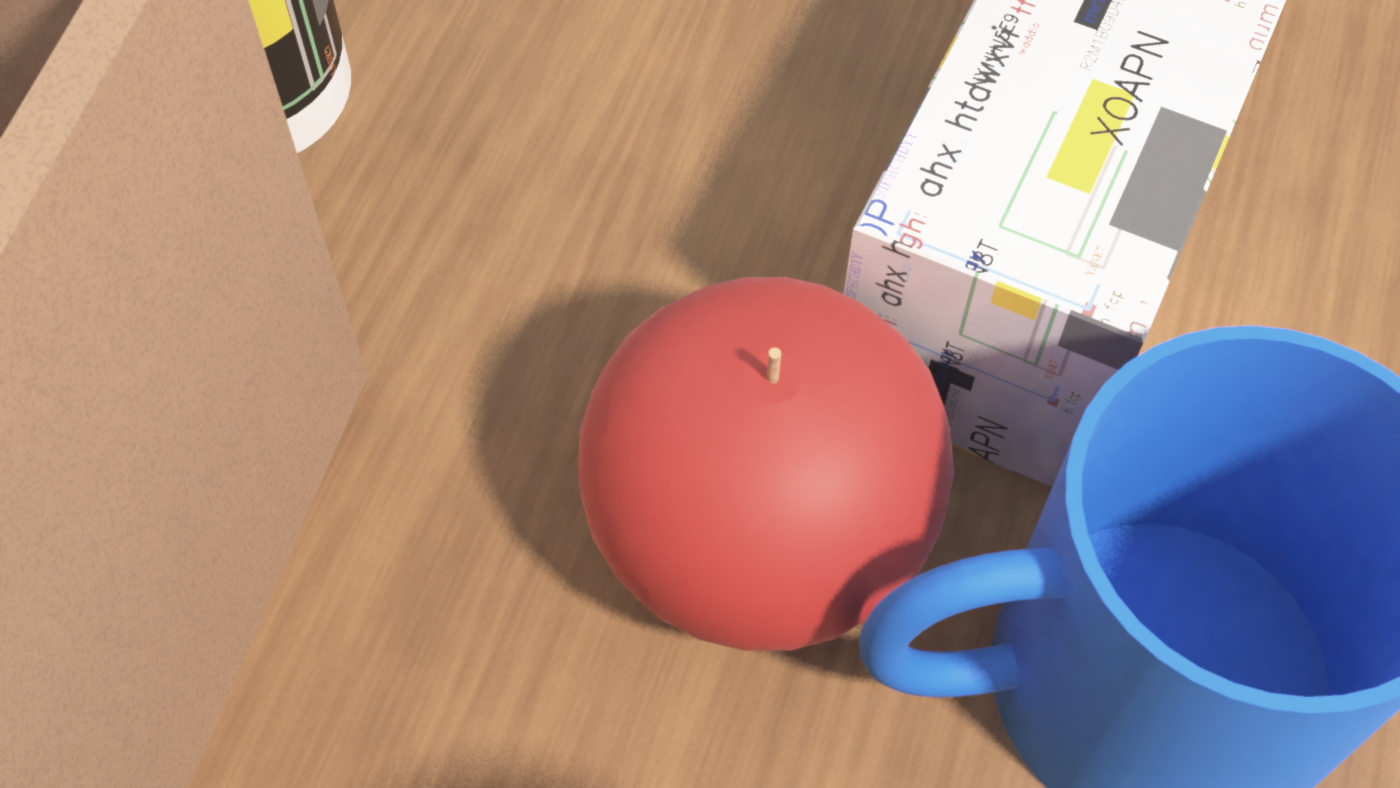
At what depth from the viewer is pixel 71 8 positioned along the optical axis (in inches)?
12.85

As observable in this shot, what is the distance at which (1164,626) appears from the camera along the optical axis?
41.4cm

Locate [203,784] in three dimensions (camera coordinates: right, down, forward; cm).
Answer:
(-11.3, 8.9, 39.7)

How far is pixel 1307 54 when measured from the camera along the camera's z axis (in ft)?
1.65

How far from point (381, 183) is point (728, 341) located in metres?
0.15

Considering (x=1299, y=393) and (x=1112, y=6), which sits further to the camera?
(x=1112, y=6)

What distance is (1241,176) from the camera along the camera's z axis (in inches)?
18.99

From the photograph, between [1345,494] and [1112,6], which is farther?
[1112,6]

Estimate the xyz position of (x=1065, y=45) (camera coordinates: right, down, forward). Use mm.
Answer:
(85, -81, 406)

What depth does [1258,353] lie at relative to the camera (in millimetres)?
354

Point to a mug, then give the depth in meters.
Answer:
(1209, 557), 0.422 meters

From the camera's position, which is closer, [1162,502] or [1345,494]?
[1345,494]

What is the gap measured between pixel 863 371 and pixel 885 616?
5.2 cm

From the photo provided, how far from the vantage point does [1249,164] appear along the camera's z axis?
0.48 meters

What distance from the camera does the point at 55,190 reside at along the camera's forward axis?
275 mm

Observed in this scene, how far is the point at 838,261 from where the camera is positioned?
468 mm

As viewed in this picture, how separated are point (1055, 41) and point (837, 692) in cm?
16.0

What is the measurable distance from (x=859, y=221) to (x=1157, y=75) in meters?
0.08
